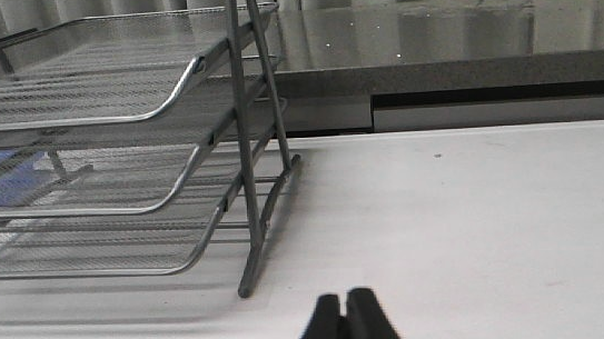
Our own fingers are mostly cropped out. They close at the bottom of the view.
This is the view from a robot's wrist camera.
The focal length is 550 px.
Question: How much more must the gripper move forward for its fingers to be level with the rack located at (85, 90) in mm? A rough figure will do. Just the number.
Answer: 377

Question: Sideways adjustment for the rack located at (85, 90) in mm? A rough figure will do. Just the number. Positive means left.
Answer: 227

